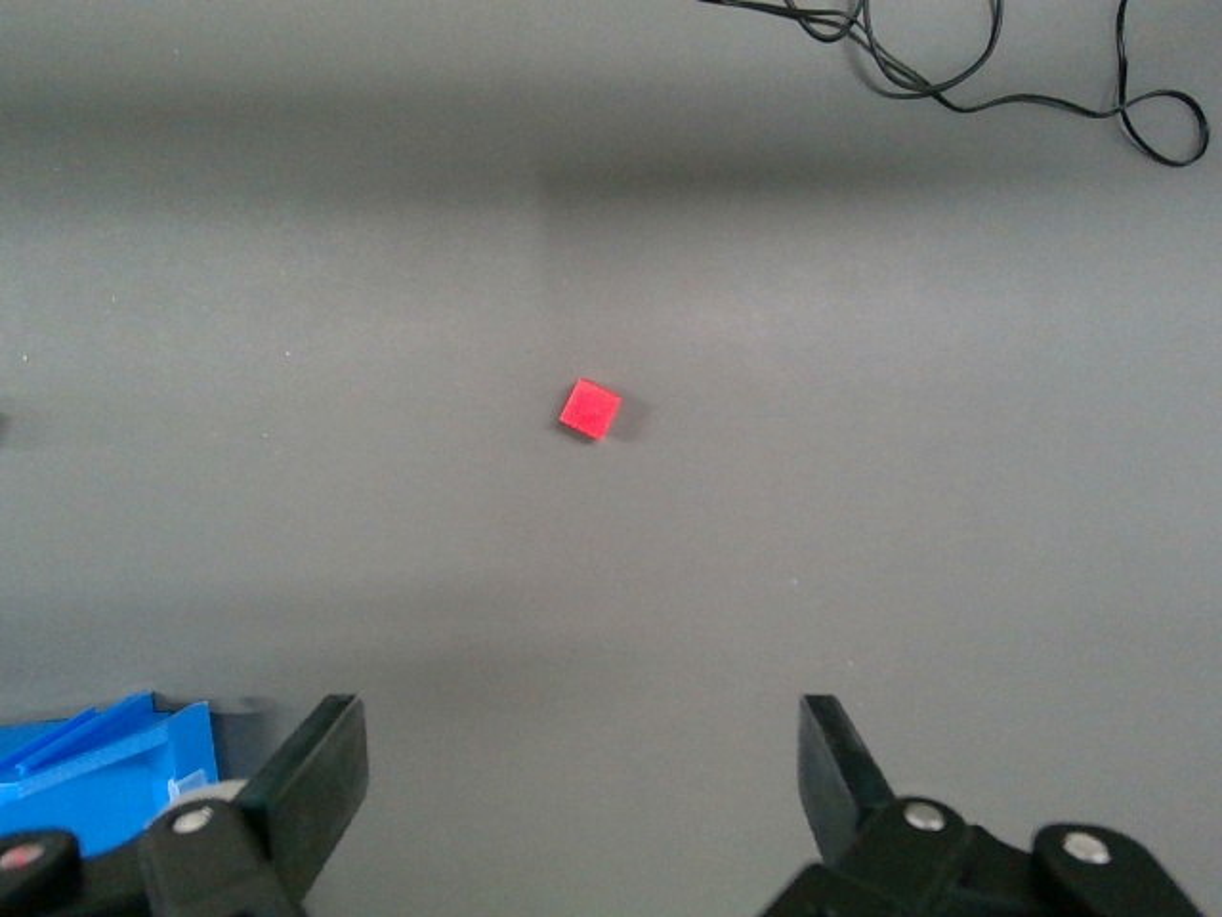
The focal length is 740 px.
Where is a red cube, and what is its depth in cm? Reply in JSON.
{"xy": [589, 407], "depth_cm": 58.5}
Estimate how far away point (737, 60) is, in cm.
57.0
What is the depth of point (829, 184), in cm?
57.9
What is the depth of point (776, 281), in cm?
58.7
